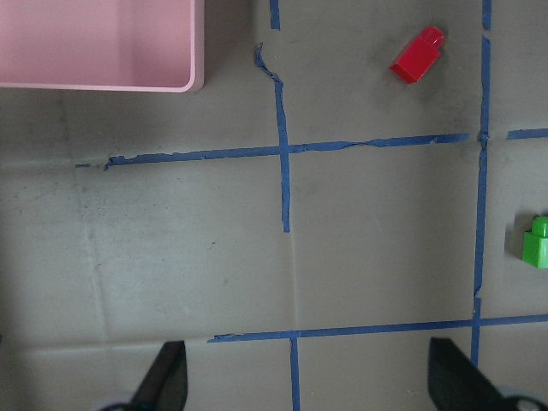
### Edge to edge, how wide is the red one-stud block?
About 3.2 cm.

### I want to know how far the red one-stud block is from the camera.
About 42.5 cm.

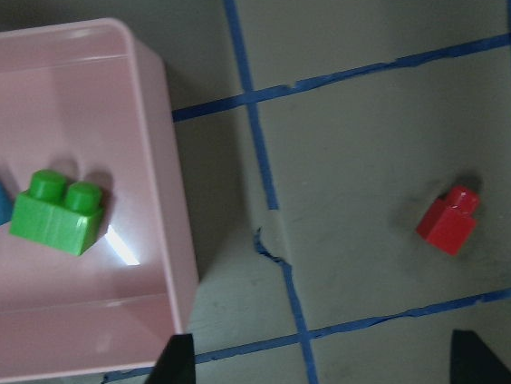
### I want to know how far the red one-stud block is from the camera.
About 36.9 cm.

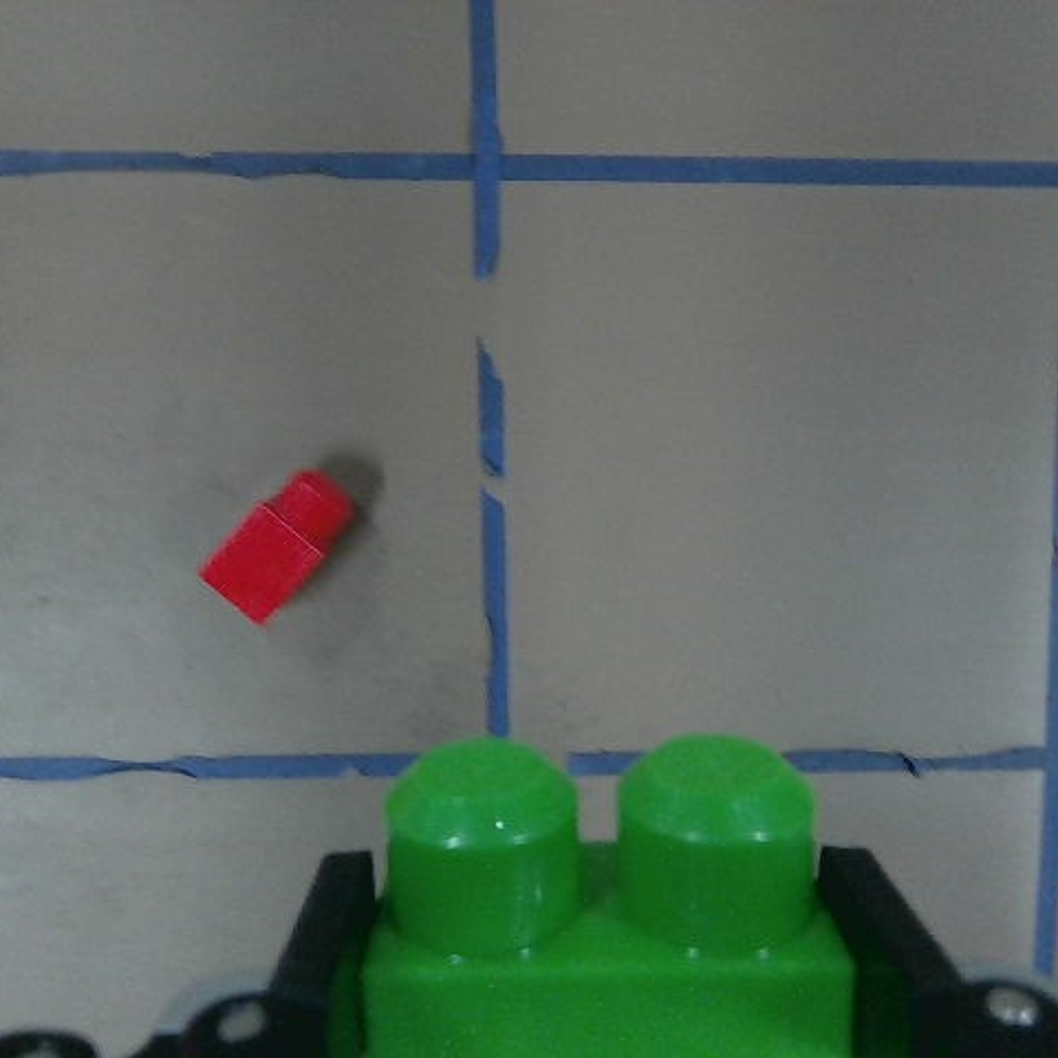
### I want to know how far the red one-stud block is from the camera.
About 38.2 cm.

